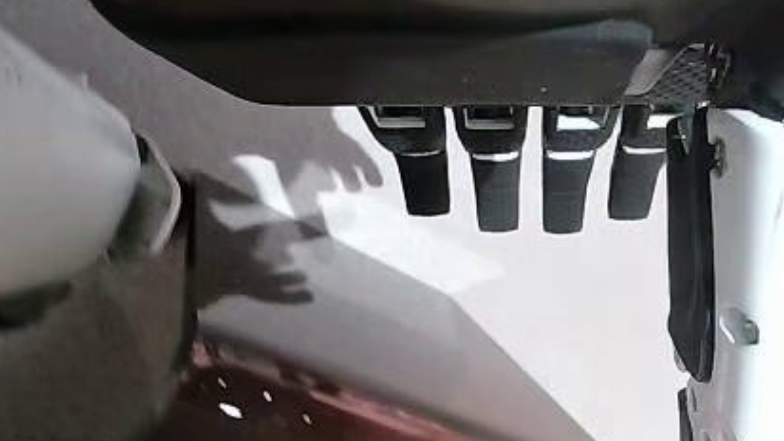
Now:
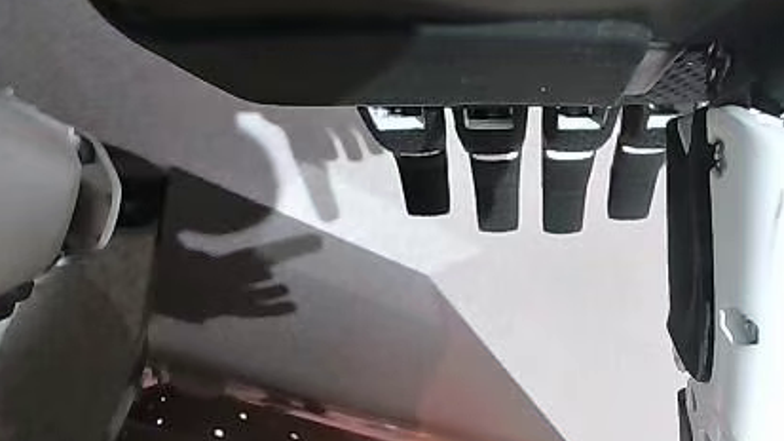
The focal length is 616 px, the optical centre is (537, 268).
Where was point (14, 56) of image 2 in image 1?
[40, 49]
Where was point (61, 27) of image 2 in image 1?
[91, 23]
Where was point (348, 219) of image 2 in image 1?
[369, 234]
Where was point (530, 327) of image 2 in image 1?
[547, 356]
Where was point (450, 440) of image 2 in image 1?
out of view
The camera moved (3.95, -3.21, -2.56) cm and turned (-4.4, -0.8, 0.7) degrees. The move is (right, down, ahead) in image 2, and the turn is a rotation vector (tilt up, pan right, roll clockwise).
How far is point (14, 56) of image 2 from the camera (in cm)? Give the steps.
In image 1: (40, 49)
Lens distortion: small
Without the rotation = (40, 49) rotated by (4.4, 0.8, -0.7) degrees = (36, 3)
Shift in y = 3 − 56 = -53 px
Pixels from centre = 3 − 268 = -265 px
Depth = (focal length × move down − pixels from centre × move ahead) ÷ shift = (616 × (-3.21) − (-265) × (-2.56)) ÷ (-53) = (-1977.36 − 678.4) ÷ (-53) = -2655.76 ÷ (-53) = 50.1 cm
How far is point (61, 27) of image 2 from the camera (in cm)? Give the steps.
In image 1: (91, 23)
Lens distortion: small
Without the rotation = (91, 23) rotated by (4.4, 0.8, -0.7) degrees = (86, -25)
Shift in y = -25 − 27 = -52 px
Pixels from centre = -25 − 268 = -293 px
Depth = (focal length × move down − pixels from centre × move ahead) ÷ shift = (616 × (-3.21) − (-293) × (-2.56)) ÷ (-52) = (-1977.36 − 750.08) ÷ (-52) = -2727.44 ÷ (-52) = 52.5 cm
